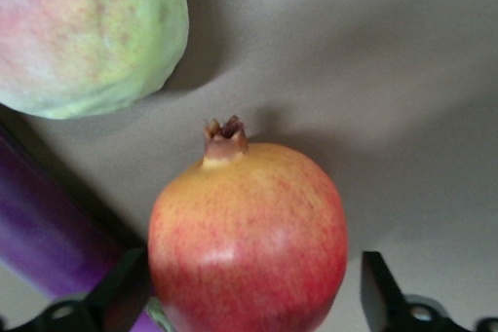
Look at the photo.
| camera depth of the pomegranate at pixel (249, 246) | 11.1cm. |
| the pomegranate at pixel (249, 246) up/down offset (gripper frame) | Up by 3.0cm. |
